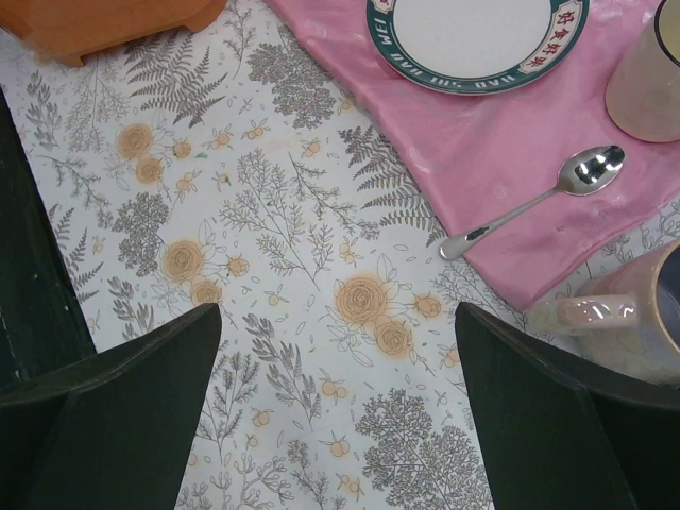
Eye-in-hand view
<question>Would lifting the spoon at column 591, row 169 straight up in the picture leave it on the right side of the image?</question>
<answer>yes</answer>
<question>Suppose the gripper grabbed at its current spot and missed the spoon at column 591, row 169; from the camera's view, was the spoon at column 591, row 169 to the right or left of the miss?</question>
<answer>right</answer>
